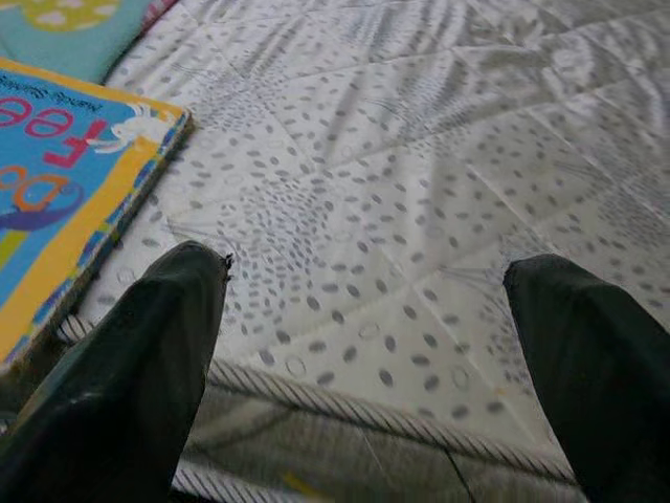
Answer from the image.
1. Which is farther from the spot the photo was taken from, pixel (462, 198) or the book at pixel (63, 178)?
pixel (462, 198)
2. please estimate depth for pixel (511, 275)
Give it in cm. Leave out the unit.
10.3
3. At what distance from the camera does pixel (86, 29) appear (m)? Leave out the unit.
0.330
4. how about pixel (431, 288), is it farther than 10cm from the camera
Yep
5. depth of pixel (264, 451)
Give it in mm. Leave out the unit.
198
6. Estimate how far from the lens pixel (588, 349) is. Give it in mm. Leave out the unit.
70
